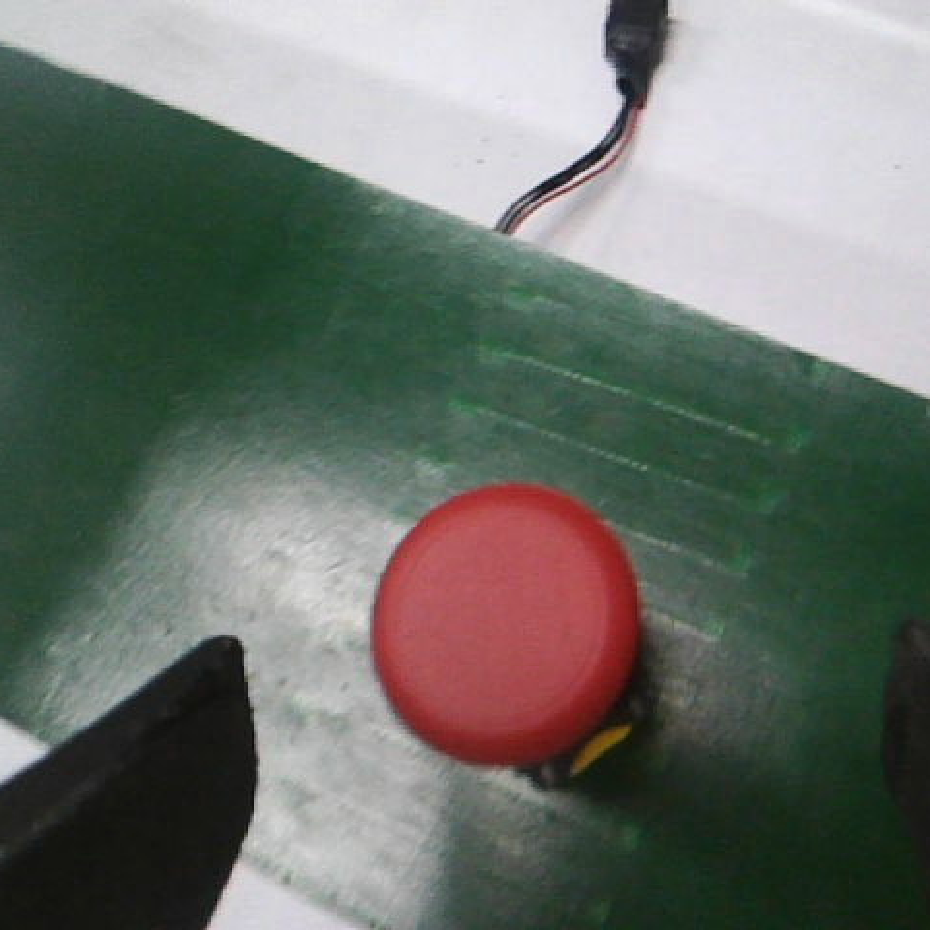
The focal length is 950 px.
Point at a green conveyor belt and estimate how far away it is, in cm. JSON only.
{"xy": [185, 349], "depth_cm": 23.7}
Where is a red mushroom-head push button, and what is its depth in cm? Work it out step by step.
Pixel: (506, 620)
Edge pixels: (372, 658), (643, 621)
Size in the image = √((643 - 372)² + (658 - 621)²) = 274 px
Actual size ≈ 4.1 cm
Distance from the camera = focal length · actual size / size in the image = 950 · 4.1 / 274 = 14.2 cm
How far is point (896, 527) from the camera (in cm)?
20.6
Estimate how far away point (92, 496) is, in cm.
22.6
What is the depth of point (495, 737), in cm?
13.4
